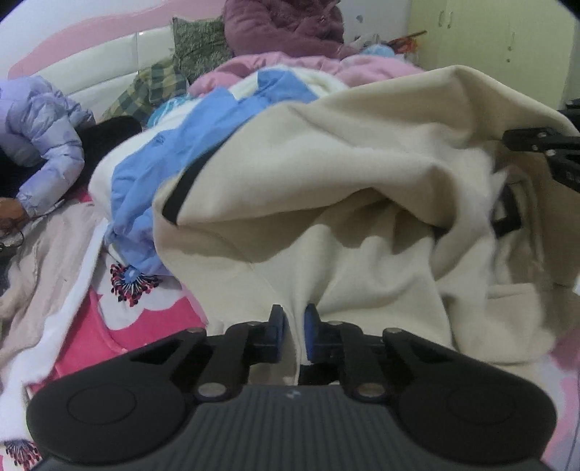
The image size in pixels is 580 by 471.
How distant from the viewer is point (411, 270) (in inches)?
5.58

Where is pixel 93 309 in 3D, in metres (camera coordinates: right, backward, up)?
(-0.339, -0.357, -0.108)

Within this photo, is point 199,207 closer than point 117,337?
Yes

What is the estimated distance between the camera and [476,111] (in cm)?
16.2

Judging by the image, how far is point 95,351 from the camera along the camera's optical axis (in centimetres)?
30.7

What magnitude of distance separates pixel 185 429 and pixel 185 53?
1219 millimetres

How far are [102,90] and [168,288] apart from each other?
1.098m

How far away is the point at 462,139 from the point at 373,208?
111 millimetres

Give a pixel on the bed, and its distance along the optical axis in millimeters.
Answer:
(144,326), 348 millimeters

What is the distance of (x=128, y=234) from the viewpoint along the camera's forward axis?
315 mm

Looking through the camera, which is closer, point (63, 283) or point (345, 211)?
point (345, 211)

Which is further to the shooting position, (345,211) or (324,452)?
(345,211)

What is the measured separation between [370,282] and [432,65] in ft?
5.244

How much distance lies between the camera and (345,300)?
5.54 inches

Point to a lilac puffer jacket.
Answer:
(39, 123)

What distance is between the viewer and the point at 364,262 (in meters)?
0.146

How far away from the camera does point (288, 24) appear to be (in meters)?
0.469

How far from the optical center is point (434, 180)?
0.138 m

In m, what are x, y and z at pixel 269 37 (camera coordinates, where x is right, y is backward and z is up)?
(-0.053, -0.475, 0.475)

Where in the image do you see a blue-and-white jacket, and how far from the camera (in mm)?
(163,152), 261 mm
